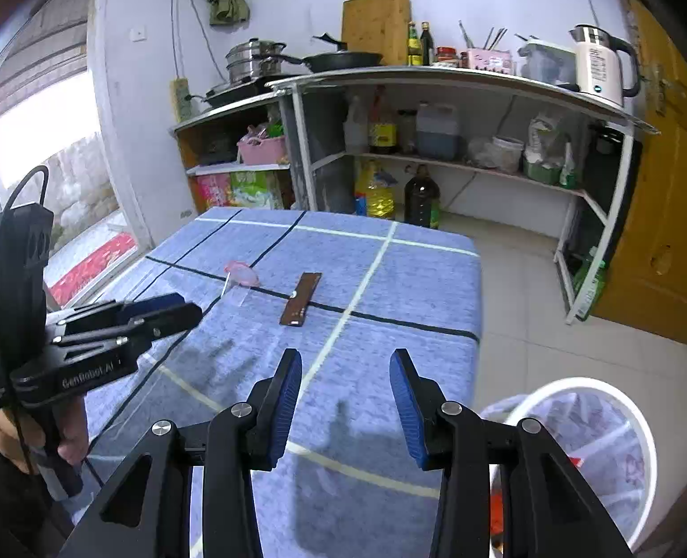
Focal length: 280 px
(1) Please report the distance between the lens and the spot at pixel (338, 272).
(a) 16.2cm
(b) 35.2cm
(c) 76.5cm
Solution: b
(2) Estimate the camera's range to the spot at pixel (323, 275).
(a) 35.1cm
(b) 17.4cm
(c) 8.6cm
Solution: a
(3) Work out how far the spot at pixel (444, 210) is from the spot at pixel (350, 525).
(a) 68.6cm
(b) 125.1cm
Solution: b
